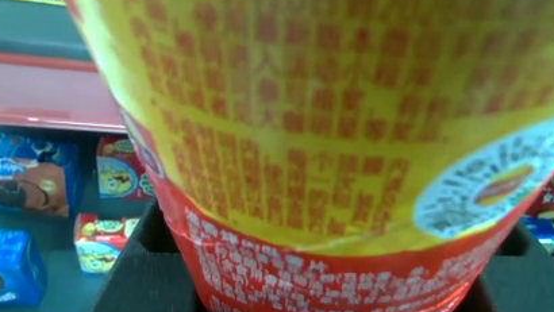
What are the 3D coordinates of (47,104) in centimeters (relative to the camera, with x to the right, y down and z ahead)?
(-12.8, -2.9, 24.5)

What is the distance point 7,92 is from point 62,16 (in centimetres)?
5.3

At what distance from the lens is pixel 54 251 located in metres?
0.563

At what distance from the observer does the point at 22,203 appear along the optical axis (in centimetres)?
57.7

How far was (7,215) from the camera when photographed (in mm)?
574

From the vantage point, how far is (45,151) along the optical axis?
546 mm

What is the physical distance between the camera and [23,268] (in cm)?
48.1

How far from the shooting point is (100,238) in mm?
517

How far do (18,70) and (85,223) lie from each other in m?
0.328

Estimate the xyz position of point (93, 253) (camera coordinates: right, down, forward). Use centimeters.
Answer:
(-21.8, 11.6, 52.8)

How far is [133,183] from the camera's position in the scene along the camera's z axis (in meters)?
0.622

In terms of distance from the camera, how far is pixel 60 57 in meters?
0.234
